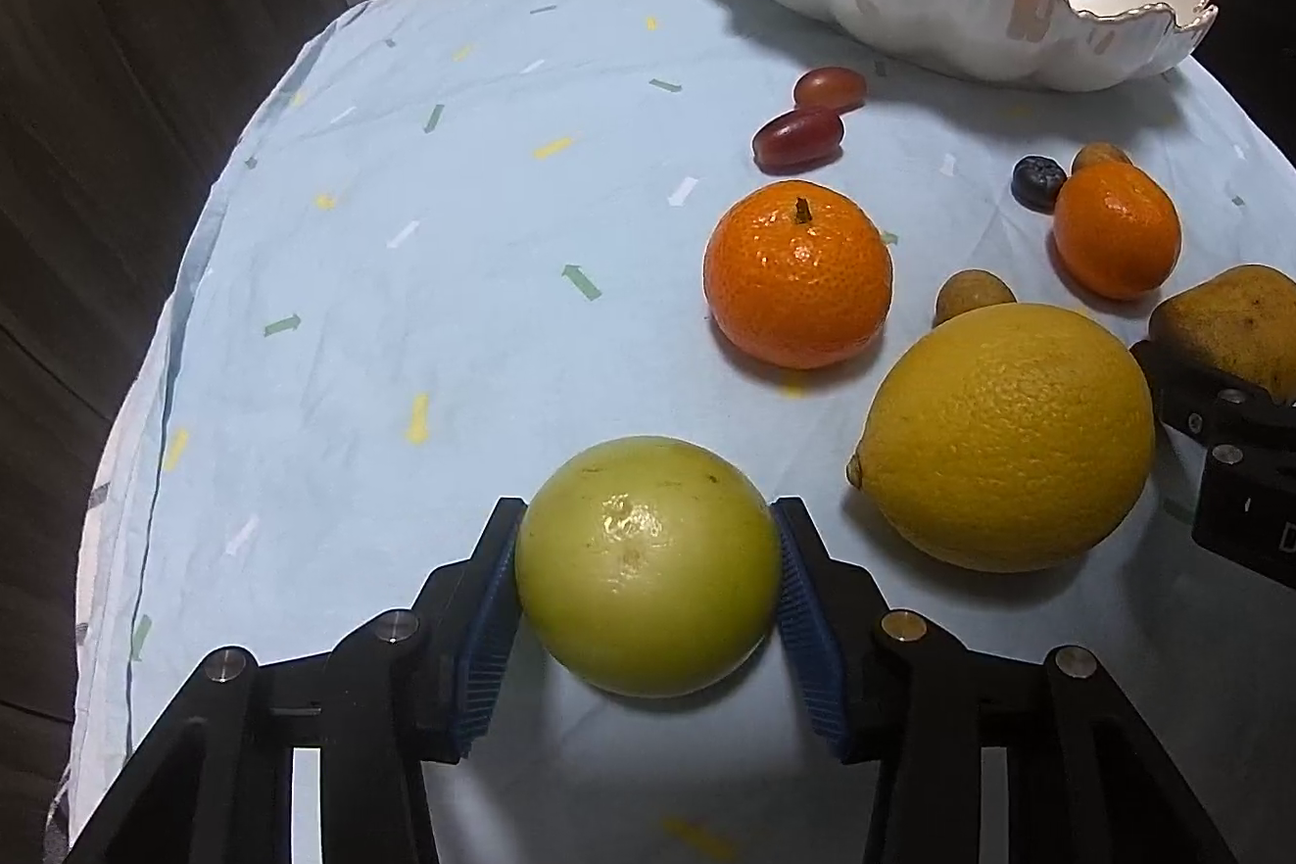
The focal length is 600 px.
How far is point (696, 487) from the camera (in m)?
0.092
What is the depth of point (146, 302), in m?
0.641
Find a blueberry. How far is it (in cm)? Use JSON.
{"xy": [1038, 177], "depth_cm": 17.0}
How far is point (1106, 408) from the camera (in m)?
0.079
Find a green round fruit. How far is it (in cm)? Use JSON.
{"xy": [647, 557], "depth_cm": 8.4}
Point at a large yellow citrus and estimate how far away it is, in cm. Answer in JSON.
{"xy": [1006, 447], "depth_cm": 8.4}
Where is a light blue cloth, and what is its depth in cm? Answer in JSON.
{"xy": [380, 354], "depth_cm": 16.4}
